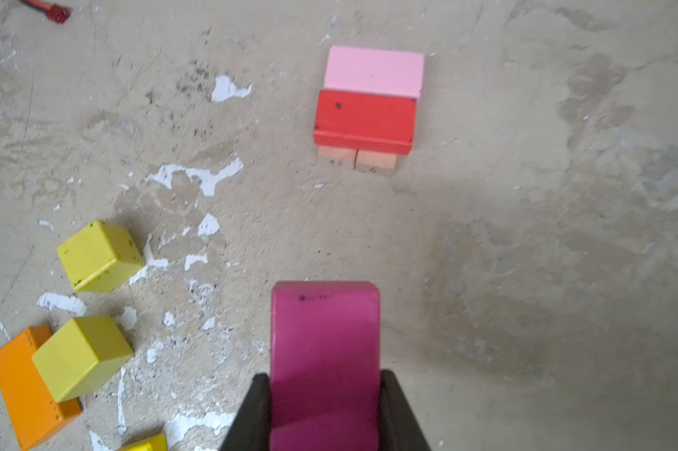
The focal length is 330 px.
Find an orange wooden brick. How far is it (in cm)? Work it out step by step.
Pixel: (38, 416)
Opposite edges: (15, 338), (53, 434)
Span in pixels = √((53 - 15)² + (434 - 338)²) = 103 px
True span ≈ 5.9 cm
Depth = focal length × true span / span in pixels = 330 × 5.9 / 103 = 18.9 cm
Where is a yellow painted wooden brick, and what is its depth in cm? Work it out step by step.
Pixel: (86, 351)
Opposite edges: (62, 326), (101, 386)
Span in pixels = √((101 - 62)² + (386 - 326)²) = 72 px
True span ≈ 4.1 cm
Depth = focal length × true span / span in pixels = 330 × 4.1 / 72 = 18.8 cm
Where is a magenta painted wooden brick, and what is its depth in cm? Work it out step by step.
Pixel: (325, 315)
Opposite edges: (270, 390), (379, 391)
Span in pixels = √((379 - 270)² + (391 - 390)²) = 109 px
True span ≈ 2.8 cm
Depth = focal length × true span / span in pixels = 330 × 2.8 / 109 = 8.5 cm
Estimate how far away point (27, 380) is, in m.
0.191
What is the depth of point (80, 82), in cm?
26.1
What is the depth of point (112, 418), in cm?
19.6
